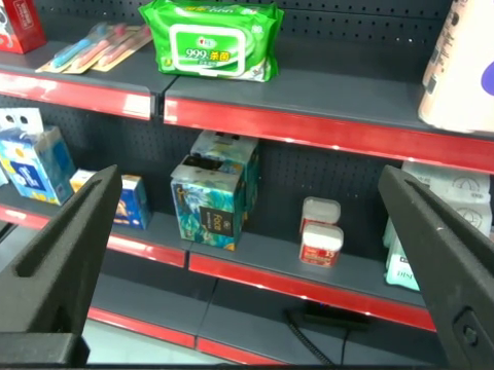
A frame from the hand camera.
Suppose the tissue pack at pixel (32, 153) got nudged directly toward the green wipes pack at pixel (212, 36). Would it move to the right or left in the image?
right
From the viewpoint of someone looking back toward the camera, is the grey shelf board at pixel (135, 76) on their right or left?
right
If the tissue pack at pixel (32, 153) is the target, which direction of camera turn would correct the aim, left or right?
left
